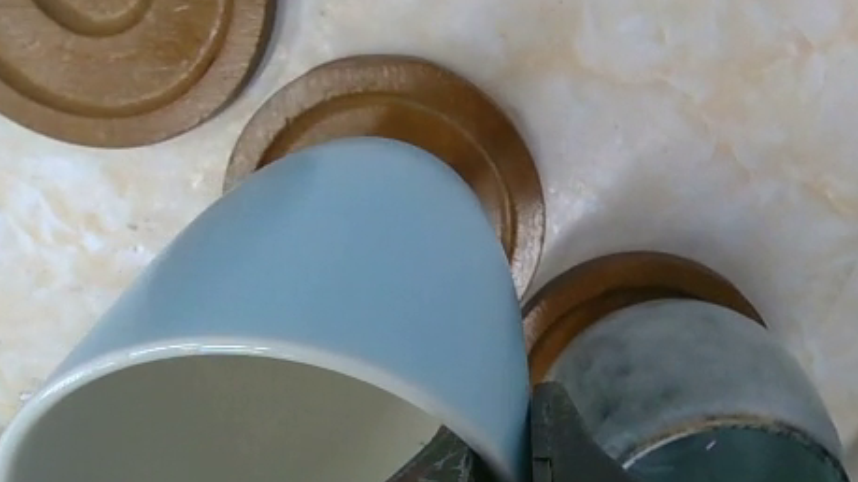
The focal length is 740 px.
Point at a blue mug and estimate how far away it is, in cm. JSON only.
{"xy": [298, 292], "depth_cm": 10.3}
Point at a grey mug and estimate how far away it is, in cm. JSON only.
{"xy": [690, 385], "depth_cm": 19.6}
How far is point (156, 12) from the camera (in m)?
0.225
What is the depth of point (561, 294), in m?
0.265
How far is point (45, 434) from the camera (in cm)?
10.9
